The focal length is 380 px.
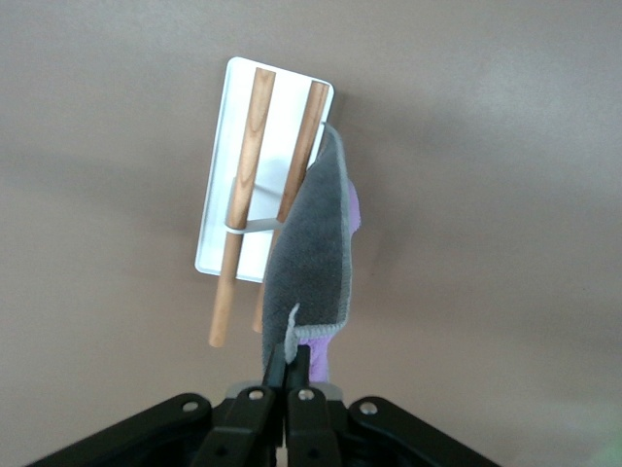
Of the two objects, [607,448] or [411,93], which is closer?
[411,93]

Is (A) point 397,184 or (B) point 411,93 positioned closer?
(B) point 411,93

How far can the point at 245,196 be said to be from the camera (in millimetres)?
285

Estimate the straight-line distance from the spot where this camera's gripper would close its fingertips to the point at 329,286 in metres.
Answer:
0.04

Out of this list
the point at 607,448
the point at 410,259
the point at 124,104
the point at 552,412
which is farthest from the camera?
the point at 607,448

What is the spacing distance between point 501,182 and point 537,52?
139 millimetres

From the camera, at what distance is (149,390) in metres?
0.53

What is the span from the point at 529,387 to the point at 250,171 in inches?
23.09

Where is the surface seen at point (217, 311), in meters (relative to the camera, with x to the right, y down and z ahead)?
(-0.085, 0.065, 0.328)

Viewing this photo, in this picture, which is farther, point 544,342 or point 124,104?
point 544,342

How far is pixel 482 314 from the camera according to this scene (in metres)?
0.53

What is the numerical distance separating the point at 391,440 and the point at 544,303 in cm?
53.3

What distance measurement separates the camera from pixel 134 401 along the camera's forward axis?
53.2 cm

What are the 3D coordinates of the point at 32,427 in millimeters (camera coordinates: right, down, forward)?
(-401, 270, 533)

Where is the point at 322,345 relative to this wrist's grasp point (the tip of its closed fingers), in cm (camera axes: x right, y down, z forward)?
(1.4, -1.5, 0.2)

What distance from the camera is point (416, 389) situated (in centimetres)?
57.9

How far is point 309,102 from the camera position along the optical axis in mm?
288

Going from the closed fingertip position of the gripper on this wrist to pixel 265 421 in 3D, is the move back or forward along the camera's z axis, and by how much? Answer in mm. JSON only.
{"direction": "back", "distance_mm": 62}

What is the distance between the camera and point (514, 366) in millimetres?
577

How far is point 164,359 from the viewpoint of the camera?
506 millimetres

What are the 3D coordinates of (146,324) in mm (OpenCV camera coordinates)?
(-215, 111, 479)

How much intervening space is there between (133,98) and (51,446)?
1.722 ft

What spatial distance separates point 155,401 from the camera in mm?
536

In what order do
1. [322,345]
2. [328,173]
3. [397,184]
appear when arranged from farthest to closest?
[397,184] > [328,173] > [322,345]

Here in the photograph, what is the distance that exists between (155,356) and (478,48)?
531 mm

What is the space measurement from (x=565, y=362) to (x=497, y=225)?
0.961 feet

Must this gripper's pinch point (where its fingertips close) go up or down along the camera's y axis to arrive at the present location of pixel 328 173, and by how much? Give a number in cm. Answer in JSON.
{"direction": "up", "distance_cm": 9.9}
